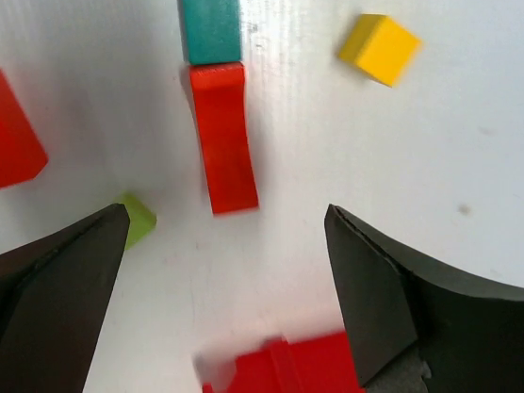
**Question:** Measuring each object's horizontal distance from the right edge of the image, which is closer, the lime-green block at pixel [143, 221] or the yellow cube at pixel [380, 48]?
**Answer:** The yellow cube

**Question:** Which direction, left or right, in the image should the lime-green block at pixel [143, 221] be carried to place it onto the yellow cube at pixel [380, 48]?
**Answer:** Right

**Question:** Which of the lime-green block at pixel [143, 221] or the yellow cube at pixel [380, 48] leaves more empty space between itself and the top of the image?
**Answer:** The lime-green block

